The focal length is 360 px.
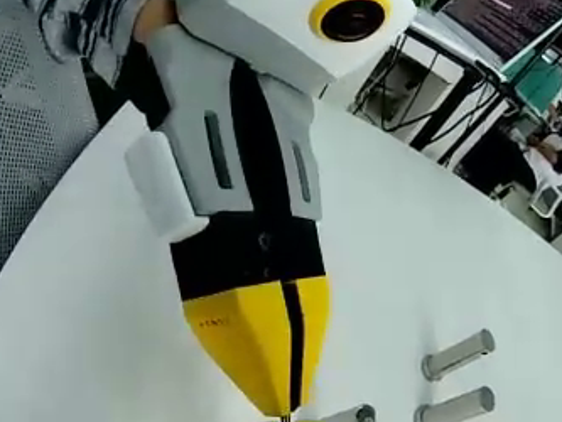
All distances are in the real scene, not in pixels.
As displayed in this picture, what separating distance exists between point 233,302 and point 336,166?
312mm

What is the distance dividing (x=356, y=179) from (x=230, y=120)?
0.959 feet

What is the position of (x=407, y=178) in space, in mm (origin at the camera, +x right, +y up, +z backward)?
(165, 47, -449)

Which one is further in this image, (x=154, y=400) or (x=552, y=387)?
(x=552, y=387)

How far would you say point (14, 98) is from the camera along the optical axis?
192mm

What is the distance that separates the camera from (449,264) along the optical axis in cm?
36.8

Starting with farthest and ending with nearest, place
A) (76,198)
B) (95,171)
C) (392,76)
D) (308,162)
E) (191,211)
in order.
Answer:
(392,76), (95,171), (76,198), (308,162), (191,211)

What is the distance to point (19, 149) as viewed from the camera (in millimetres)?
206

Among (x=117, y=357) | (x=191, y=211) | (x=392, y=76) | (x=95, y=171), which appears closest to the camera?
(x=191, y=211)

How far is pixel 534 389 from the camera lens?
0.995ft

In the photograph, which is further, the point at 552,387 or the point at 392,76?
the point at 392,76

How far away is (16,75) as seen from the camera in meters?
0.19

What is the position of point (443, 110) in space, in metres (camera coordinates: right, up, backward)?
(0.358, 0.234, -0.721)

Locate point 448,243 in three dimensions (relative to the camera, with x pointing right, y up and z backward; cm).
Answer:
(19.9, -3.4, -39.3)

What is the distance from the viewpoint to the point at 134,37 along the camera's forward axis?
0.12 m

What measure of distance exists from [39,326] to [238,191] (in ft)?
0.51

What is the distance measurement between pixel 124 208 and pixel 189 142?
0.17m

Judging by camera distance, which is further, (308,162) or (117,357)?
(117,357)

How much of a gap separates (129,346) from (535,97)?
1.78m

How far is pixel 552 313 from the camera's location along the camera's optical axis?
0.43 metres

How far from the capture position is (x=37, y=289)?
6.94 inches

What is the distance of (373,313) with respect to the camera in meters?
0.27

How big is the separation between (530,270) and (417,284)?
31.6 centimetres
